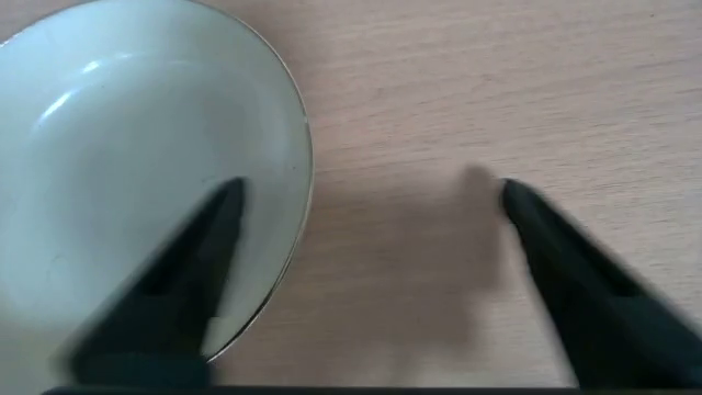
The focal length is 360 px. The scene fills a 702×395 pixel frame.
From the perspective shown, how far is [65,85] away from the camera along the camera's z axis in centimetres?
15.8

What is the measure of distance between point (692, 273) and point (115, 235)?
227mm

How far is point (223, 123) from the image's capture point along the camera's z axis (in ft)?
0.524

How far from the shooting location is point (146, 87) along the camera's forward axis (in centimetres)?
16.1

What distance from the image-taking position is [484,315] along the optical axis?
13.2cm

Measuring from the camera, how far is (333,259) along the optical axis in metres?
0.142

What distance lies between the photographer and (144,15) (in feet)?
0.497

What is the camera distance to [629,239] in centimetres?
13.6

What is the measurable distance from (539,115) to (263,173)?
4.74 inches

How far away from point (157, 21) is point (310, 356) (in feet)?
0.496

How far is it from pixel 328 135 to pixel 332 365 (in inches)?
3.66

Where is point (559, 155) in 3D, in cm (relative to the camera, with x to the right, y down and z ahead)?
(8.8, -1.7, 14.8)

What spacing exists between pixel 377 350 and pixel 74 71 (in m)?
0.174

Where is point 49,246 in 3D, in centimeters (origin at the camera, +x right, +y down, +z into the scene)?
(-12.5, 2.1, 15.0)

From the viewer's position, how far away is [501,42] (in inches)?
6.59

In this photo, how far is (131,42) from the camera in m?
0.156

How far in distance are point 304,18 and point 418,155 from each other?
0.305 feet

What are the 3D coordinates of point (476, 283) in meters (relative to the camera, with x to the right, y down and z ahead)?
(0.049, 0.033, 0.135)
